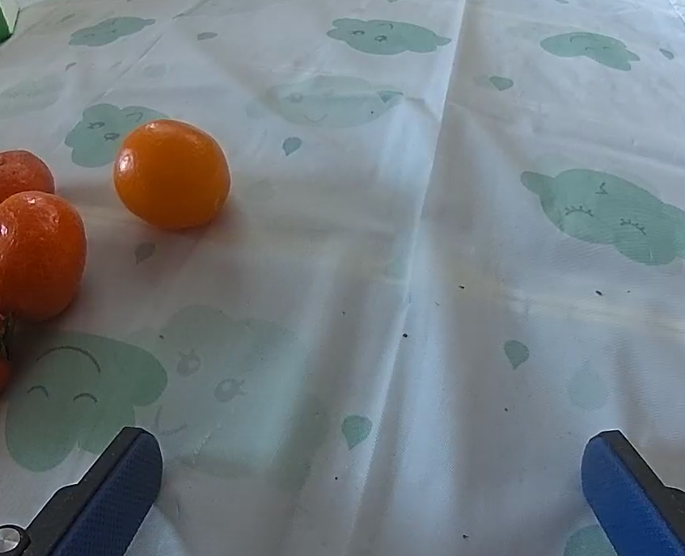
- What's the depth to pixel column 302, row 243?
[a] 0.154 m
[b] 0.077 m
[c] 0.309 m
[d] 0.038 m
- [a]
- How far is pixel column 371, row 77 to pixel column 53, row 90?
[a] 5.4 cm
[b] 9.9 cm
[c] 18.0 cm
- [c]
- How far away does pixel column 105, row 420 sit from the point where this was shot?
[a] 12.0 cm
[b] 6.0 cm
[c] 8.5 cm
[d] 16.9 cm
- [a]
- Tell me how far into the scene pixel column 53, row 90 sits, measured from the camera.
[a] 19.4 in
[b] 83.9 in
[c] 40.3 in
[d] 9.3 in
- [d]
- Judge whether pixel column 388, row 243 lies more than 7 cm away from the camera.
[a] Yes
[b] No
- [a]
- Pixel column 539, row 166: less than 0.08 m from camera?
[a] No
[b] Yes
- [a]
